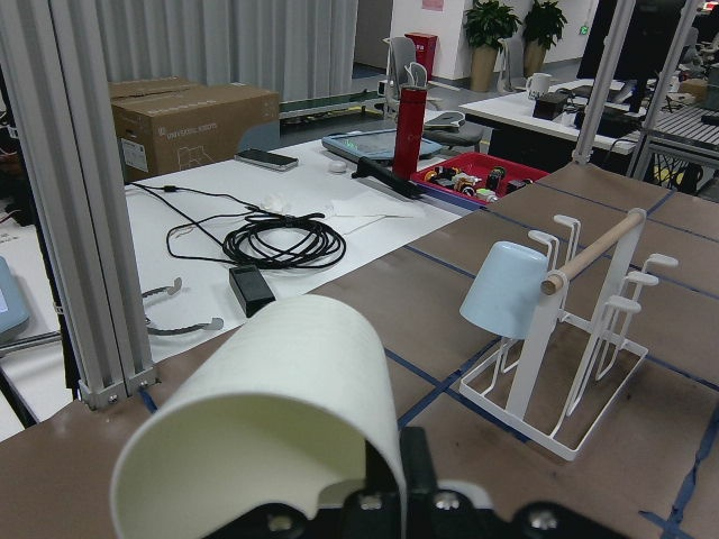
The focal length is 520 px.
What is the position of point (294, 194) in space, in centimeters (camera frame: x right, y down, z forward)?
(-15.5, -17.7, 119.6)

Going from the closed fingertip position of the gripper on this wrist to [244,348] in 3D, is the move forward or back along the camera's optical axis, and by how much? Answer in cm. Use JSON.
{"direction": "back", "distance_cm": 2.0}

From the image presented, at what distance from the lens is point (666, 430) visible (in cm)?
54.5

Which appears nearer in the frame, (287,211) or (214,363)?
(214,363)

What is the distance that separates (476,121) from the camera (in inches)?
85.69

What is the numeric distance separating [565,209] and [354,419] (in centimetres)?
103.4

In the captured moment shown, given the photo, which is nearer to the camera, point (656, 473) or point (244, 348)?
point (244, 348)

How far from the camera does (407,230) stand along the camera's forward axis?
108.0cm

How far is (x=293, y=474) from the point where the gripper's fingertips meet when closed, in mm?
40

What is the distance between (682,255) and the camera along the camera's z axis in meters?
0.908

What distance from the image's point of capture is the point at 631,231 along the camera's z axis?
59.0 cm

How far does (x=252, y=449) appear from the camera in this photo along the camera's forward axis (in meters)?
0.173

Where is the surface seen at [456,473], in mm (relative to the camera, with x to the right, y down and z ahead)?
(87, 185, 478)

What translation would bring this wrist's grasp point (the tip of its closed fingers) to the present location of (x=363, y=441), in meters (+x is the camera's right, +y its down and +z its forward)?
(-0.012, -0.001, 0.012)

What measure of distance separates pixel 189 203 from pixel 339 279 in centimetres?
51.9

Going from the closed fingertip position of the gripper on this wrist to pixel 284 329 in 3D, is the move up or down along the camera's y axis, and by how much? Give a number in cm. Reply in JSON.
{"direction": "up", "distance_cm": 4.0}

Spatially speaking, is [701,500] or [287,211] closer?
[701,500]

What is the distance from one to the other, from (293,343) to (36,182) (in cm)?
34.2

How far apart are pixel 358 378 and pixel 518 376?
404 millimetres

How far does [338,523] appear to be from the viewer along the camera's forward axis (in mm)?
109

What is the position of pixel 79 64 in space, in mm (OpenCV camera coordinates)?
(-201, -147, 368)

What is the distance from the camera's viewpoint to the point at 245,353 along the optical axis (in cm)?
13.7

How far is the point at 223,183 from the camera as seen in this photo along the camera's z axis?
122.3 centimetres

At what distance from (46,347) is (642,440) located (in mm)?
719

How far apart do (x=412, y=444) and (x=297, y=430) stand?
5.0 cm

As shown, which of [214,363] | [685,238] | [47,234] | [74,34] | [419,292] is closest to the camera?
[214,363]

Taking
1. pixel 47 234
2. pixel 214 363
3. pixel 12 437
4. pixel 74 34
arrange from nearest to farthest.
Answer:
1. pixel 214 363
2. pixel 74 34
3. pixel 47 234
4. pixel 12 437
